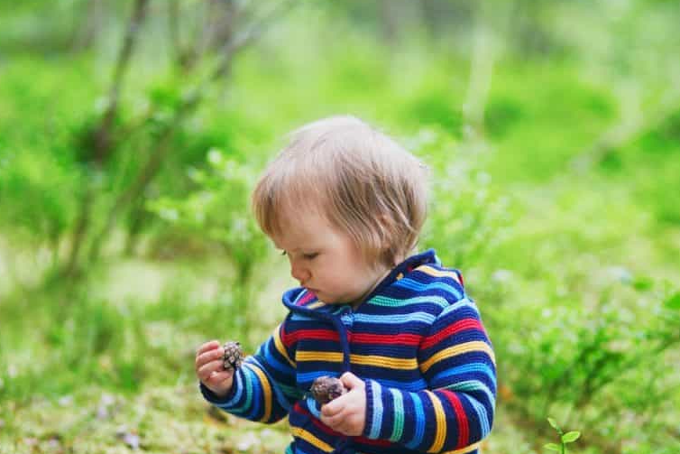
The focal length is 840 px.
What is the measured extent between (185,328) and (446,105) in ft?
23.7

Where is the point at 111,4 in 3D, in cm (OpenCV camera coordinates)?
(-422, -410, 1581)

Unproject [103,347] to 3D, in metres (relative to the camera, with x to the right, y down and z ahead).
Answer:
(-1.13, 0.58, 4.06)

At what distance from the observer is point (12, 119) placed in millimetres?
7541

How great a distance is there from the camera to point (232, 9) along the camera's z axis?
698 centimetres

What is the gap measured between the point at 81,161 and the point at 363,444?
358cm

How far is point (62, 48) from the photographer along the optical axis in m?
16.6

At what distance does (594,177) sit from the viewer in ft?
26.2

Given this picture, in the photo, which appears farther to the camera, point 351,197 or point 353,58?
point 353,58

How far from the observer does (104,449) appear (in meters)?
3.01

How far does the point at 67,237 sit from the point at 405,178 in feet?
13.1

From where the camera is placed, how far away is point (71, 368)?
150 inches

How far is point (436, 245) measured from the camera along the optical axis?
3.56m

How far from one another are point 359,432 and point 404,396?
145 mm

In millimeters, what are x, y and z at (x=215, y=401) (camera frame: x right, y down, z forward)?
(-364, 508, 2475)

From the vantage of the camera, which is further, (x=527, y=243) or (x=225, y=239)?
(x=527, y=243)

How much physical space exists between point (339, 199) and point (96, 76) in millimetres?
7410

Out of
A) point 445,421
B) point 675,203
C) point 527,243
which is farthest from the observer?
point 675,203

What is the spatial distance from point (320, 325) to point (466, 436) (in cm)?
54

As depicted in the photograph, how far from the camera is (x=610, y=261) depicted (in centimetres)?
560

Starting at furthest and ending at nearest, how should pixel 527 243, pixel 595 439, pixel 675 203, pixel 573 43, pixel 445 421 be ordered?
1. pixel 573 43
2. pixel 675 203
3. pixel 527 243
4. pixel 595 439
5. pixel 445 421

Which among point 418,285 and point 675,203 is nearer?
point 418,285

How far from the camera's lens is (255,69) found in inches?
627
